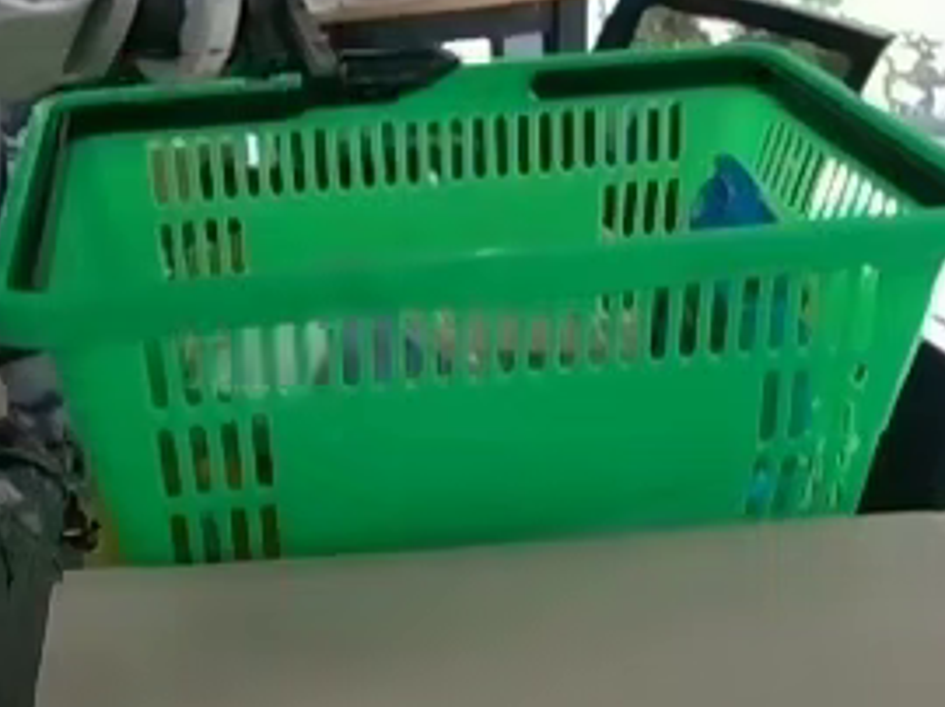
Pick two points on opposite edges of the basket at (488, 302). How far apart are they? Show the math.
Physical size ≈ 35.6 cm
Opposite edges: (2, 339), (941, 268)
Size in the image = √((941 - 2)² + (339 - 268)²) = 942 px
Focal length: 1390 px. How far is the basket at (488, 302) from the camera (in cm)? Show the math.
Distance = focal length · physical size / size in the image = 1390 · 35.6 / 942 = 52.5 cm
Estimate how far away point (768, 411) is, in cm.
55.3
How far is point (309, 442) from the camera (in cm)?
54.5
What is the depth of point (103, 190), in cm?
74.8
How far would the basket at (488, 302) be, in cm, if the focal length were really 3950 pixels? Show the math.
Distance = focal length · physical size / size in the image = 3950 · 35.6 / 942 = 149.3 cm
